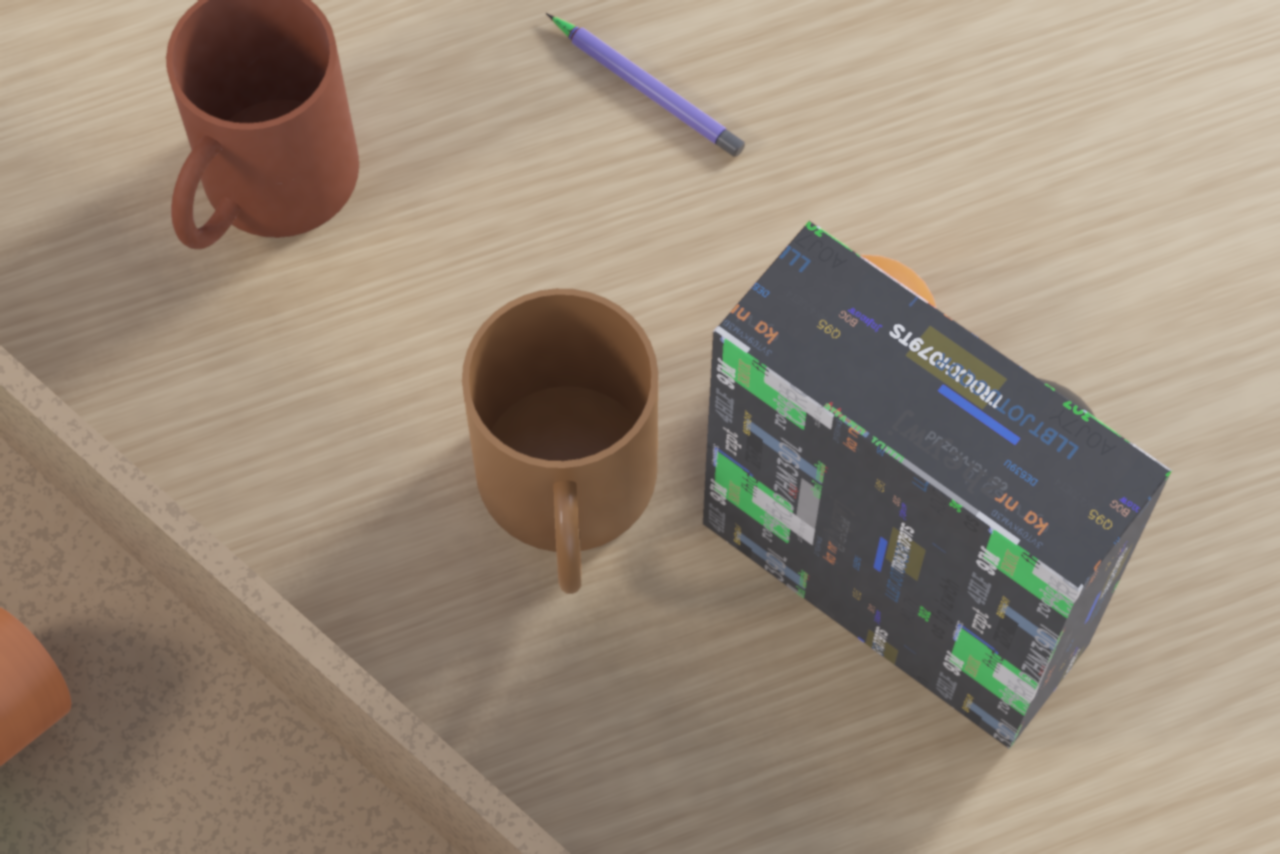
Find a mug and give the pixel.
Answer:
(563, 408)

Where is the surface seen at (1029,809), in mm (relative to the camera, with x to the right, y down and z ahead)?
(170, 167, 1180)

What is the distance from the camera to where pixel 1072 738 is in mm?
1192

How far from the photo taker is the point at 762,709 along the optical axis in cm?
119.8

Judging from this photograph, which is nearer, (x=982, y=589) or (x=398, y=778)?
(x=982, y=589)

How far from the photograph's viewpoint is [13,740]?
114.4 centimetres

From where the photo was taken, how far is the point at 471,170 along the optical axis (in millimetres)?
1304

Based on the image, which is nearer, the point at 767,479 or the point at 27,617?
the point at 767,479

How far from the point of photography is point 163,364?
49.76 inches

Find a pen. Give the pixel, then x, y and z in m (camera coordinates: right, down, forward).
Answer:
(651,87), at (0.006, -0.164, 1.311)

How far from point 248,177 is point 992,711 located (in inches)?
16.22

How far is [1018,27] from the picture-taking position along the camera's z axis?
1334 mm

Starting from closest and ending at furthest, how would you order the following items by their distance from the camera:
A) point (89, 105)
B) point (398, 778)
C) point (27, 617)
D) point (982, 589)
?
point (982, 589), point (398, 778), point (27, 617), point (89, 105)

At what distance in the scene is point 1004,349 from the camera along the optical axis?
1.266 meters

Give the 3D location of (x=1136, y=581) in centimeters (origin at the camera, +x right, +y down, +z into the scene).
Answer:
(22.4, 7.0, 122.1)

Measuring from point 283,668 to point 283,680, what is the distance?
0.027m

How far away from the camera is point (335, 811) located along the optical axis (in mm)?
1177

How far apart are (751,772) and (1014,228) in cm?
29.7

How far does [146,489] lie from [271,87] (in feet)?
0.890
